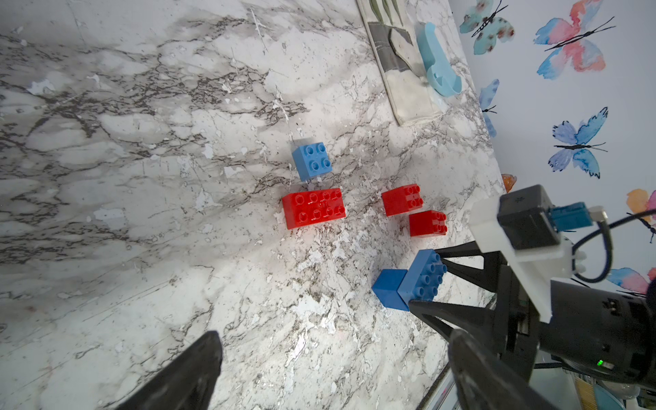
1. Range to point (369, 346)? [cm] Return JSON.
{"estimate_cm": 27.1}
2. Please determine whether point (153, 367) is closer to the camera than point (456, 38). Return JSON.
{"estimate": true}
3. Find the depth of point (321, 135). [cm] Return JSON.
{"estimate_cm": 28.2}
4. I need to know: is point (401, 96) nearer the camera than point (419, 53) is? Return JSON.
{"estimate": true}
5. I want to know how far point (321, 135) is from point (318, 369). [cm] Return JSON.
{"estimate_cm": 23.9}
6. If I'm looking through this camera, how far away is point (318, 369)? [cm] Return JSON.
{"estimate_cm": 23.1}
